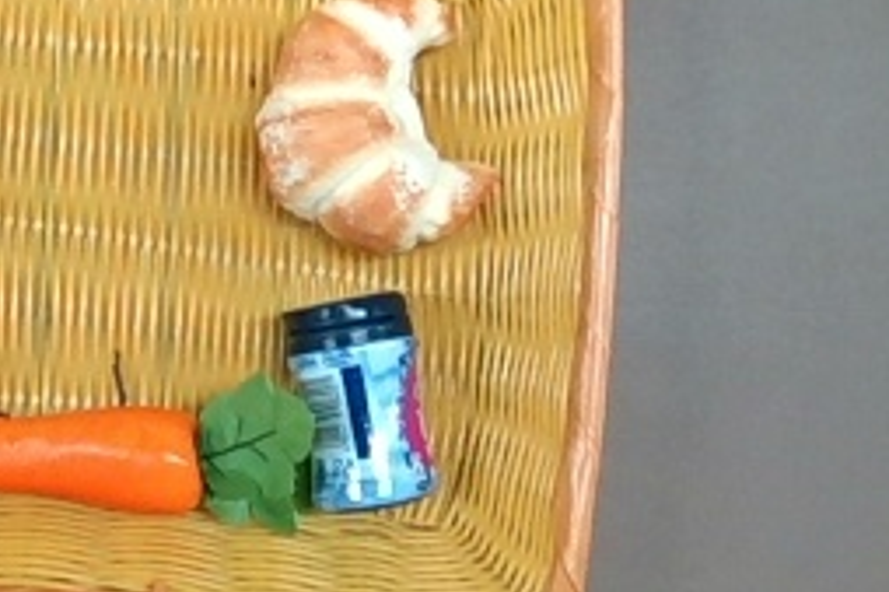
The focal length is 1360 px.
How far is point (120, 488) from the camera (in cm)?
51.9
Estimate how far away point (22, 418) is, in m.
0.532
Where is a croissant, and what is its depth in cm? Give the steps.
Location: (351, 162)
Edge pixels: (333, 0), (401, 250)
Size in pixels = √((401 - 333)² + (250 - 0)²) = 259 px
Physical size ≈ 9.6 cm
Distance from the camera = focal length × physical size / size in pixels = 1360 × 9.6 / 259 = 50.4 cm
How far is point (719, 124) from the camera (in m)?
0.551
